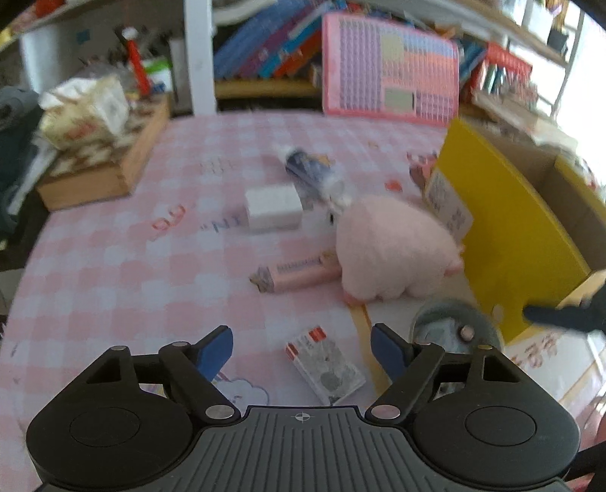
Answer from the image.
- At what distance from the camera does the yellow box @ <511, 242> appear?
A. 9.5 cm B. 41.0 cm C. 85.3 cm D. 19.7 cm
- D
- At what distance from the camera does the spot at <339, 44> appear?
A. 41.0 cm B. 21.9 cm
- A
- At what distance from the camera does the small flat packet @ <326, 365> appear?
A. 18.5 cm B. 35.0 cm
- A
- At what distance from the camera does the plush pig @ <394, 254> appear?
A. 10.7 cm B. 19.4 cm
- B
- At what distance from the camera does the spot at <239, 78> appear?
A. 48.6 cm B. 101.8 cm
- A
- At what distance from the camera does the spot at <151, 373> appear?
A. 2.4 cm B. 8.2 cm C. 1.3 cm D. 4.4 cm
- B
